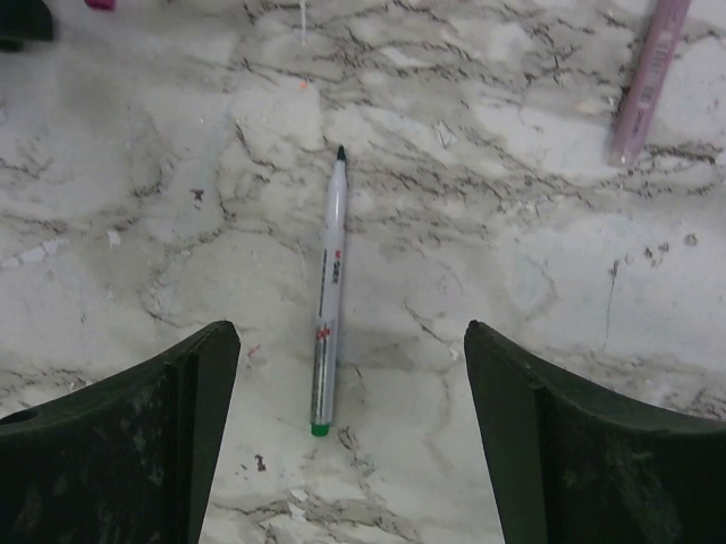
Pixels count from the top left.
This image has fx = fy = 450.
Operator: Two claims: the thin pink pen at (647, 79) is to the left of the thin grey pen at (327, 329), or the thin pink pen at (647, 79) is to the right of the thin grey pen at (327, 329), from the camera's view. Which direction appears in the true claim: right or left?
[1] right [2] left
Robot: [1]
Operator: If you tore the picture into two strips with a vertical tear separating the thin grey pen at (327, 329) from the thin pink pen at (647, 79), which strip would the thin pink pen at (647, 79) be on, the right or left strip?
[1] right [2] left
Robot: [1]
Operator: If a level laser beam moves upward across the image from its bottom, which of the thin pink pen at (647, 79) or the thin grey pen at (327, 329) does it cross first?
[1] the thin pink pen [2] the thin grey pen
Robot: [2]
